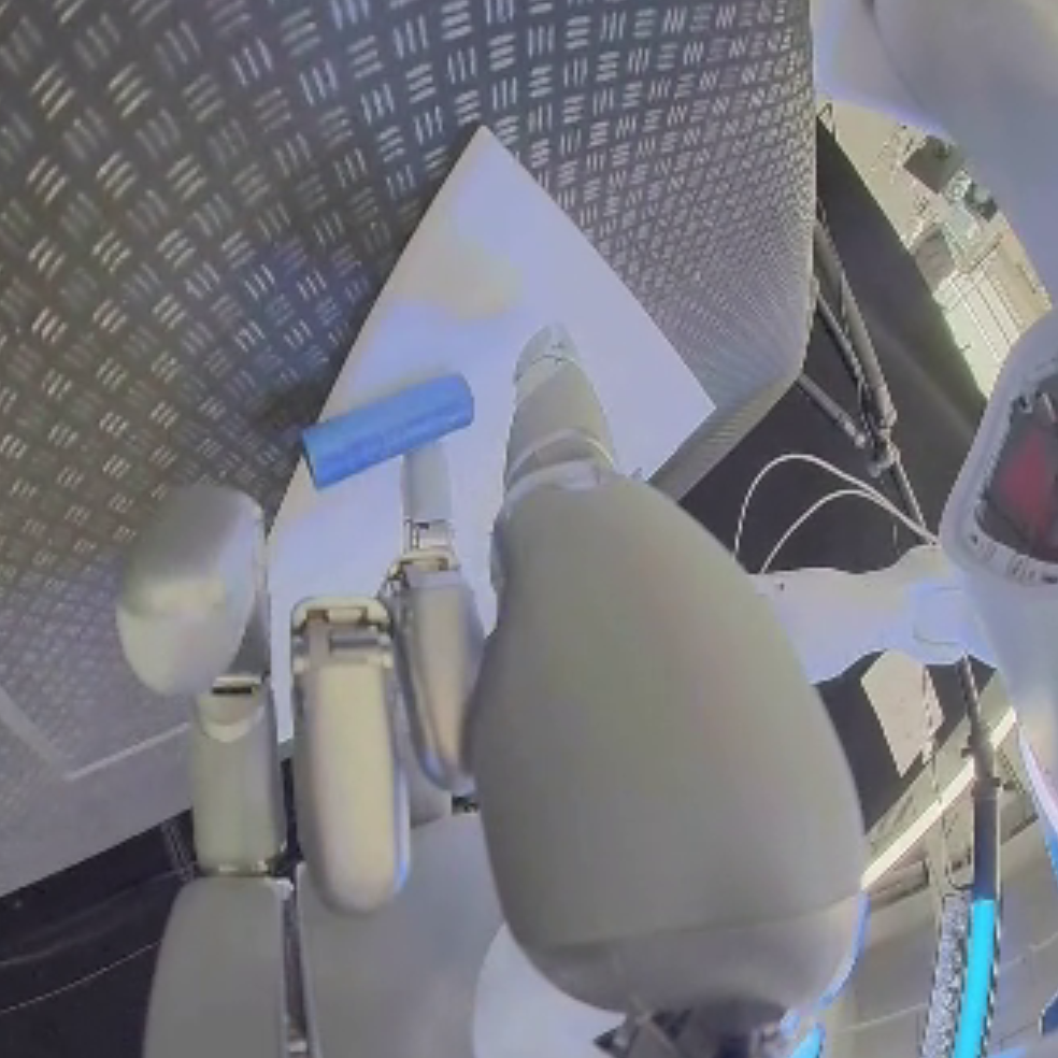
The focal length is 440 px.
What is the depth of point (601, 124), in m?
0.10
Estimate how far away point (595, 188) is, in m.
0.12
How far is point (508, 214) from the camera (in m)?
0.10
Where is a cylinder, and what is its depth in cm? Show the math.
Location: (385, 427)
Edge pixels: (308, 461), (469, 394)
Span in the image = √((469 − 308)² + (461 − 394)²) = 174 px
True span ≈ 5.2 cm
Distance = focal length × true span ÷ span in the image = 440 × 5.2 ÷ 174 = 13.1 cm
